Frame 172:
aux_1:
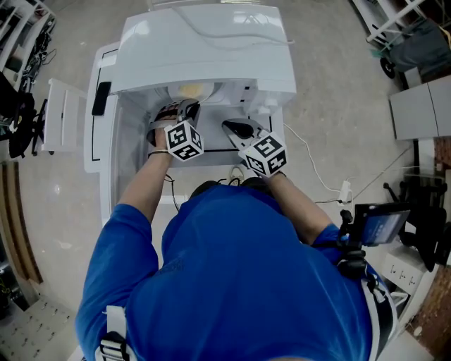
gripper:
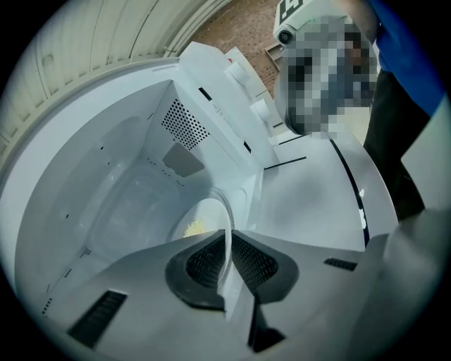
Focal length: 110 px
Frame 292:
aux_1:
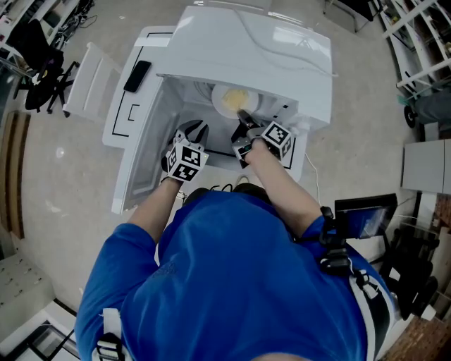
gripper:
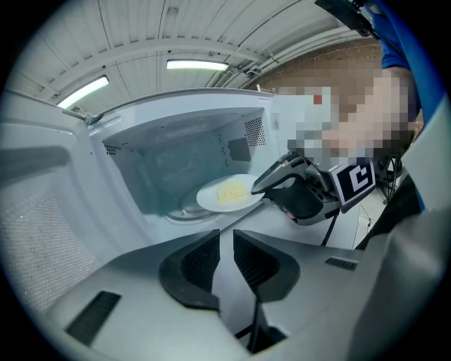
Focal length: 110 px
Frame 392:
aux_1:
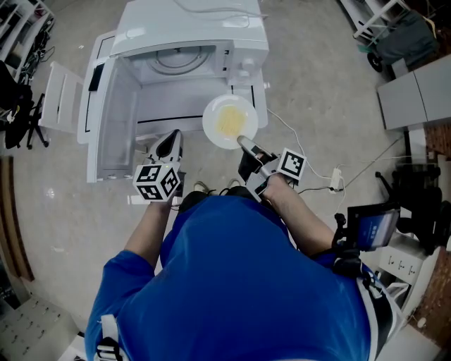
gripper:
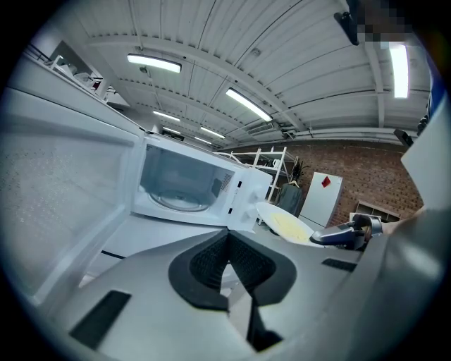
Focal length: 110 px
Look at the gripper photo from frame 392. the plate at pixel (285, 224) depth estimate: 0.17 metres
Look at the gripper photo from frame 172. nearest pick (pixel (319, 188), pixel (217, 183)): pixel (319, 188)
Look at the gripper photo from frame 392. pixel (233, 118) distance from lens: 3.41 metres
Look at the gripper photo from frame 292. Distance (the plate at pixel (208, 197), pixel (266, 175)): 0.12 metres
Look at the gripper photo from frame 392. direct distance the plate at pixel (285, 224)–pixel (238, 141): 4.71 metres
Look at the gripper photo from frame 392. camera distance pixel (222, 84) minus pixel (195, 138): -2.35 metres
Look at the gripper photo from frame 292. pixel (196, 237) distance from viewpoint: 0.09 metres
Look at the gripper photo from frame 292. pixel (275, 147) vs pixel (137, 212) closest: pixel (137, 212)
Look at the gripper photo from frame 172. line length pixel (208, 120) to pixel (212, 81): 0.06 metres
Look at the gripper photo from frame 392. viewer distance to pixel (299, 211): 2.04 metres
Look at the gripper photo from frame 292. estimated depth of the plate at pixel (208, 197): 0.22 metres
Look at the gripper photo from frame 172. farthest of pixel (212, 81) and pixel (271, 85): pixel (271, 85)
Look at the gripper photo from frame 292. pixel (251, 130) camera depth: 0.25 metres
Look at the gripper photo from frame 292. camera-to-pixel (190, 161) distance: 0.40 metres
